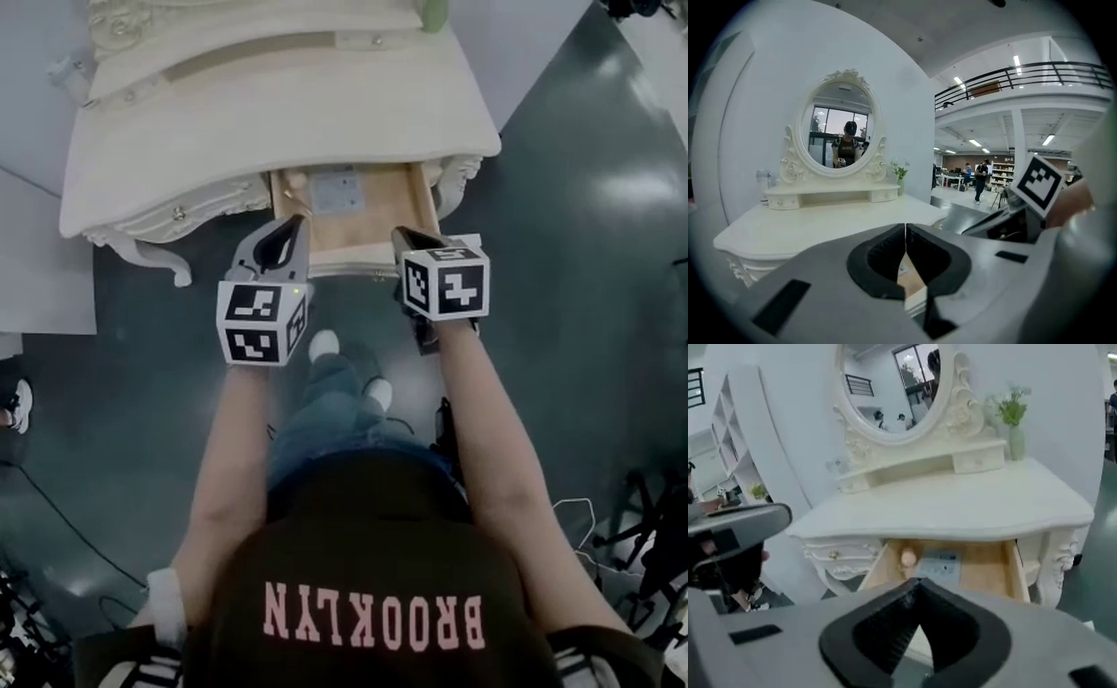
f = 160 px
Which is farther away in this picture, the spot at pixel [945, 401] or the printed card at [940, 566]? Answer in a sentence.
Measured from the camera, the farther of the spot at pixel [945, 401] and the printed card at [940, 566] is the spot at pixel [945, 401].

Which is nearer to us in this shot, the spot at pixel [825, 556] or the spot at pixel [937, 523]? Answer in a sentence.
Between the spot at pixel [825, 556] and the spot at pixel [937, 523], the lens is nearest to the spot at pixel [937, 523].

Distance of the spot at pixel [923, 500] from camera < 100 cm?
yes

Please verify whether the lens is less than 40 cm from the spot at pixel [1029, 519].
yes

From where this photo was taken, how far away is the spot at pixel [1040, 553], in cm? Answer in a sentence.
Relative to the camera, the spot at pixel [1040, 553] sits at a depth of 27.5 cm.

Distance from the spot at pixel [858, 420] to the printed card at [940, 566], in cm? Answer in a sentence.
The segment joining the printed card at [940, 566] and the spot at pixel [858, 420] has a length of 69.6 cm.

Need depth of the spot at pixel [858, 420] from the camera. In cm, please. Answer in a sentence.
The spot at pixel [858, 420] has a depth from the camera of 64.5 cm.

